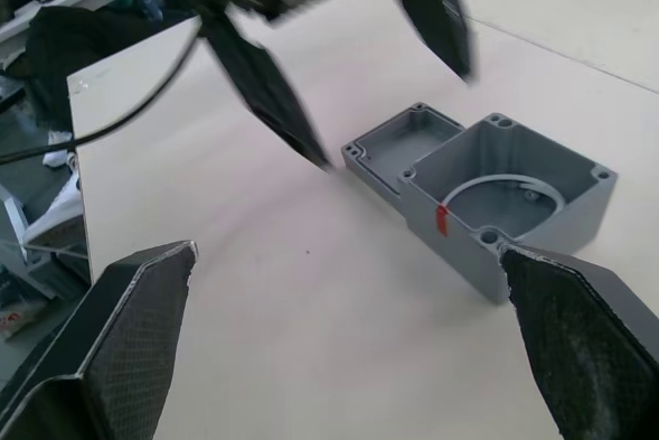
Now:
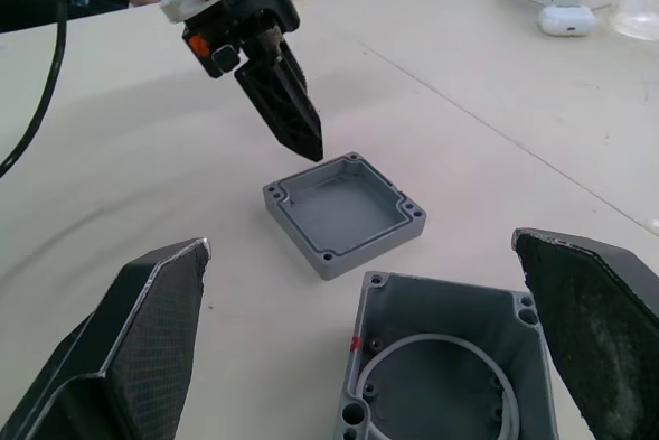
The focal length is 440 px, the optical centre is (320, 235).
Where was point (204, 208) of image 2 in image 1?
[294, 175]
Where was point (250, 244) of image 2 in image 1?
[337, 198]
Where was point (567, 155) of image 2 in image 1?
[644, 57]
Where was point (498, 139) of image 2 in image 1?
[565, 58]
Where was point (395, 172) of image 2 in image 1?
[462, 112]
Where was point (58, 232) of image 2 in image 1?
[182, 215]
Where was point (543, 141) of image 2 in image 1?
[615, 49]
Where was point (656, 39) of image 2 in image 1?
out of view
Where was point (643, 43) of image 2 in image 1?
out of view
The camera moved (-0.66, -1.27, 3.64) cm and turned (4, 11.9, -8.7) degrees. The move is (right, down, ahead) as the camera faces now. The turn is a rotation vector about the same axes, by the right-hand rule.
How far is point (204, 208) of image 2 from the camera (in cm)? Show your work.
In image 1: (294, 175)
Lens distortion: small
Corrected for the turn = (294, 175) rotated by (-4, -11.9, 8.7) degrees = (208, 194)
Parallax in y = 194 − 208 = -14 px
Pixels from centre = 194 − 235 = -41 px
Depth = (focal length × move down − pixels from centre × move ahead) ÷ parallax = (440 × (-1.27) − (-41) × 3.64) ÷ (-14) = (-558.8 − (-149.24)) ÷ (-14) = -409.56 ÷ (-14) = 29.3 cm
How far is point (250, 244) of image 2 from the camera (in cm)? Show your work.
In image 1: (337, 198)
Lens distortion: small
Corrected for the turn = (337, 198) rotated by (-4, -11.9, 8.7) degrees = (248, 225)
Parallax in y = 225 − 244 = -19 px
Pixels from centre = 225 − 235 = -10 px
Depth = (focal length × move down − pixels from centre × move ahead) ÷ parallax = (440 × (-1.27) − (-10) × 3.64) ÷ (-19) = (-558.8 − (-36.4)) ÷ (-19) = -522.4 ÷ (-19) = 27.5 cm
